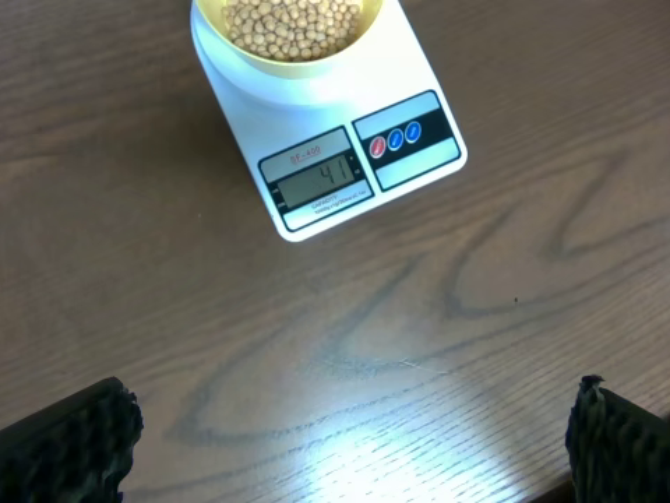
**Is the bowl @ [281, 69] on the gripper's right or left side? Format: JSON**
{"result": "left"}

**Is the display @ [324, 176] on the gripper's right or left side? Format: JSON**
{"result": "left"}

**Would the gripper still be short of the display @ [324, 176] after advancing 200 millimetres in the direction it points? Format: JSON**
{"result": true}

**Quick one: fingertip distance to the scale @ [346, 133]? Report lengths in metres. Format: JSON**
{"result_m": 0.258}

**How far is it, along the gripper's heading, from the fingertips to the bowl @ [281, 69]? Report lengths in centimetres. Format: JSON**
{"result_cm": 21.8}

